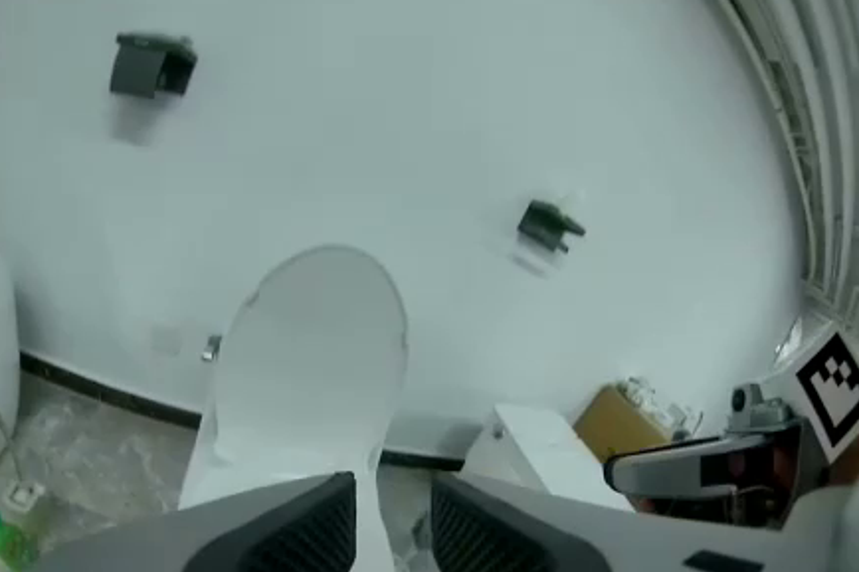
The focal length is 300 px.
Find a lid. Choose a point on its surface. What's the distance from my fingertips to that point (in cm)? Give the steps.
Where the fingertips would meet: at (411, 461), depth ≈ 11.0 cm
Lid: at (313, 357), depth ≈ 54.5 cm
Forward = object depth − fingertip depth = 54.5 − 11.0 = 43.5 cm
Right of the fingertips ≈ -15.1 cm
Down from the fingertips ≈ 0.9 cm
Distance = √(forward² + right² + down²) = √(43.5² + (-15.1)² + 0.9²) = 46.1 cm
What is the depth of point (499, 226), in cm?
82.9
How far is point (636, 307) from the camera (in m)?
1.08
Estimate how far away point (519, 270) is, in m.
0.91
